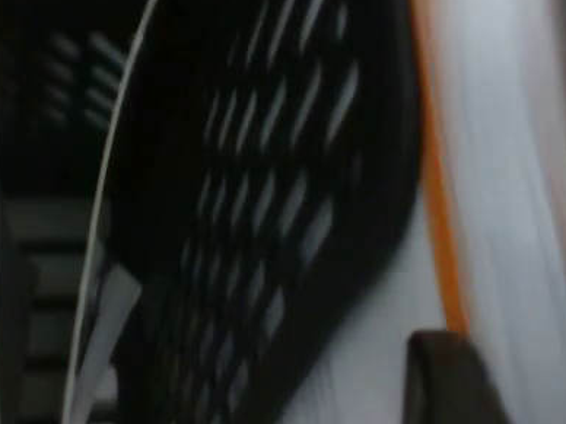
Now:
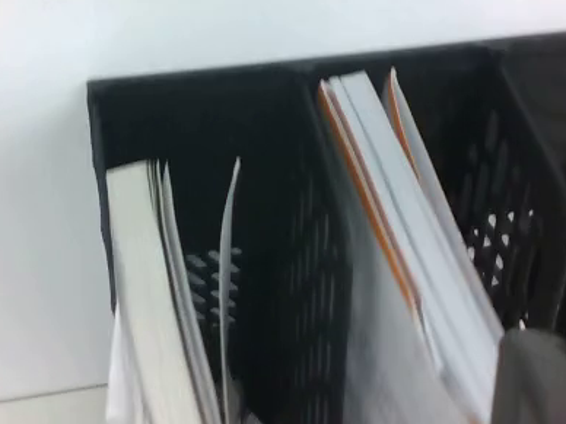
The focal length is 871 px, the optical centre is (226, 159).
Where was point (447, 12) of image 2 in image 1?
out of view
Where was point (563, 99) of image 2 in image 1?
out of view
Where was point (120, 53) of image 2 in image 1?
out of view
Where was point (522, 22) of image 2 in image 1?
out of view
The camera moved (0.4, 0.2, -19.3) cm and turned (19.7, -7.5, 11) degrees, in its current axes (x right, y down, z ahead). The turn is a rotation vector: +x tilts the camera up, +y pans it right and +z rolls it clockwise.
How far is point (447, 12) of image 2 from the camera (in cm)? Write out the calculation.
Match in image 1: out of view, so can't triangulate
Depth by eye ≈ 35.6 cm
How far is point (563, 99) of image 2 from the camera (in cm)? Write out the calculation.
Match in image 1: out of view, so can't triangulate
Depth by eye ≈ 39.8 cm
